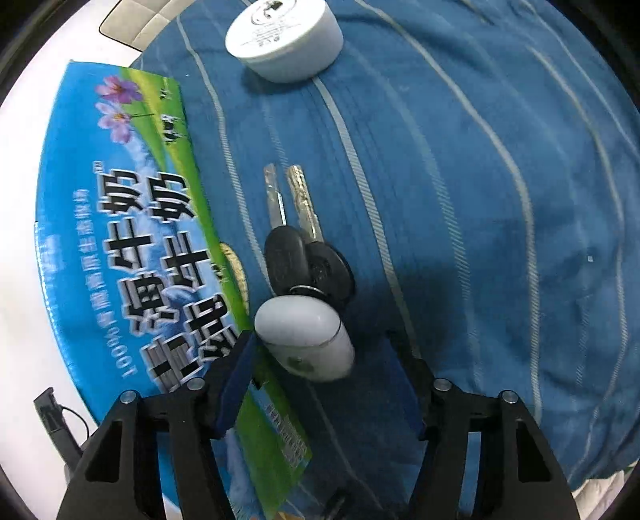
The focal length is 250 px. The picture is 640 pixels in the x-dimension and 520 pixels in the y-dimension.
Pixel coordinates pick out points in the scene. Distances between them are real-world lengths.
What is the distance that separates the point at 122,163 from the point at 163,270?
0.07 metres

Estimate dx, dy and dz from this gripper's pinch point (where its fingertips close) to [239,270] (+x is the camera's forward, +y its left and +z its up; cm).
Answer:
(2.0, 5.1, 3.6)

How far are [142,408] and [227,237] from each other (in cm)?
11.6

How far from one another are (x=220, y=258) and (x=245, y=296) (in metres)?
0.03

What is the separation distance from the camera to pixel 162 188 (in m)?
0.12

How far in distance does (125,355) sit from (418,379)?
11.5cm

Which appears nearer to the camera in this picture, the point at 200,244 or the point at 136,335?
the point at 136,335

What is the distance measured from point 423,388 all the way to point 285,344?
62 mm

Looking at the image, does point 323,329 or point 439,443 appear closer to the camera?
point 439,443

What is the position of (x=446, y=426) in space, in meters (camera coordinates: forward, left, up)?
(0.048, -0.033, -0.041)

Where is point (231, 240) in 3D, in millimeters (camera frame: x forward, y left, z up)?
(149, 55, 18)

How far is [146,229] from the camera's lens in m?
0.10

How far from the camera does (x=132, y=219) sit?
0.314ft

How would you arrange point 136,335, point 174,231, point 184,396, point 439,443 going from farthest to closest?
1. point 174,231
2. point 136,335
3. point 184,396
4. point 439,443

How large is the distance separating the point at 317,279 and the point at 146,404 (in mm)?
93

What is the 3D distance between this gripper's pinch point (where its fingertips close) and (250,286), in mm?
55

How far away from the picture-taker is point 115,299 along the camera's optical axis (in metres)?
0.08

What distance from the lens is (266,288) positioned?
0.14 metres

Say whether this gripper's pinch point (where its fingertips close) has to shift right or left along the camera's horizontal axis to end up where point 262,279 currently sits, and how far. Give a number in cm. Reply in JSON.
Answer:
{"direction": "left", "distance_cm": 3.5}

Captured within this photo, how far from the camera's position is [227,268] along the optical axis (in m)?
0.15

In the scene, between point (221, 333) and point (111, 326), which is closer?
point (111, 326)

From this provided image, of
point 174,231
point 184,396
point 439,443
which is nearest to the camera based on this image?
point 439,443

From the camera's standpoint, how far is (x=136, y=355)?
3.19 inches

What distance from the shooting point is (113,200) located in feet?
0.28

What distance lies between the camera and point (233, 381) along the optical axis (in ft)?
0.25

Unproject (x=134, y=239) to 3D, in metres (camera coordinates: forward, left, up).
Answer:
(0.095, 0.091, 0.015)
